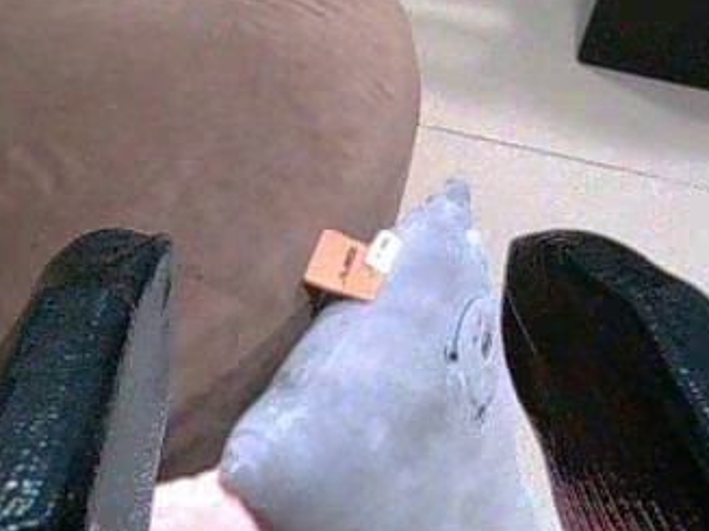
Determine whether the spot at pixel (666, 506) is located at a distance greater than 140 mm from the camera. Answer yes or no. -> no
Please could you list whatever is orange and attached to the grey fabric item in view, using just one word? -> Tag
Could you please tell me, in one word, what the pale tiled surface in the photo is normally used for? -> Walking
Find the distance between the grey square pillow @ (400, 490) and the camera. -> roughly 544 mm
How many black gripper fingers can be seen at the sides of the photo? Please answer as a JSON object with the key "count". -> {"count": 2}
